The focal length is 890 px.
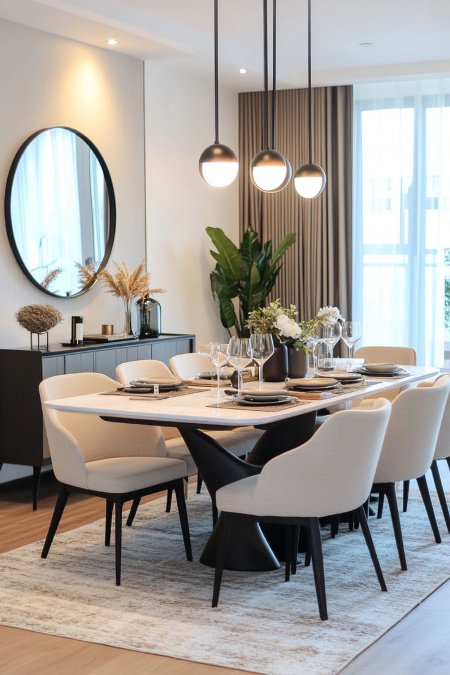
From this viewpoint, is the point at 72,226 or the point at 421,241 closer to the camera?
the point at 72,226

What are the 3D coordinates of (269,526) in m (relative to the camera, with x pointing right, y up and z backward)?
(0.20, -0.82, -3.89)

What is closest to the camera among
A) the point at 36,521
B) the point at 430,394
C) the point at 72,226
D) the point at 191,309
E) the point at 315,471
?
the point at 315,471

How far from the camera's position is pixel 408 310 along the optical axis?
24.3 ft

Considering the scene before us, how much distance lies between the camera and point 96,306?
5.96 m

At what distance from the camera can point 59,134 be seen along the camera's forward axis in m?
5.57

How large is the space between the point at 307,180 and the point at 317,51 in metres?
2.25

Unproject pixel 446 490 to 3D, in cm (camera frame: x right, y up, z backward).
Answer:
(130, -90, -522)

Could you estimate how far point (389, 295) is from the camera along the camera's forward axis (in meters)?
7.47

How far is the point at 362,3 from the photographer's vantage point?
5438 millimetres

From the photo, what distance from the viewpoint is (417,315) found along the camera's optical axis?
24.2ft

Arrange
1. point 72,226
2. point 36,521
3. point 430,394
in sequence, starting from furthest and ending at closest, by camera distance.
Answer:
point 72,226
point 36,521
point 430,394

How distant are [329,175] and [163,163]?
158 centimetres

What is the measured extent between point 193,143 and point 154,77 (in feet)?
2.31

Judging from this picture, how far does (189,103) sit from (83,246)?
6.17ft

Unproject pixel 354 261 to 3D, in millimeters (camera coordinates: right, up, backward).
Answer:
(1103, 641, -7555)

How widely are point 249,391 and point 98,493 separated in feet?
2.46

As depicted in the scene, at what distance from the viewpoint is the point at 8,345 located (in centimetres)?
518

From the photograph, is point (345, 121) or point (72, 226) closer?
point (72, 226)

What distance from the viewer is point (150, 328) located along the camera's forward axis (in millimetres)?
5965

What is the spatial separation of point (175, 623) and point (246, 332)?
4.39 m

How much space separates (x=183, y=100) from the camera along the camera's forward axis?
274 inches

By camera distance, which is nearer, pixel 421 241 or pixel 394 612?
pixel 394 612
